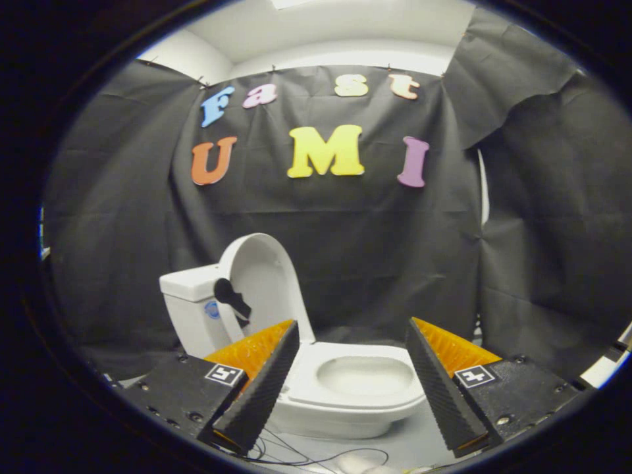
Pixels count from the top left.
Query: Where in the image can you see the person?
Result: not found
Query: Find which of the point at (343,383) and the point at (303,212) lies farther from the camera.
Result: the point at (303,212)
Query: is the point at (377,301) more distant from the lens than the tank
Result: yes
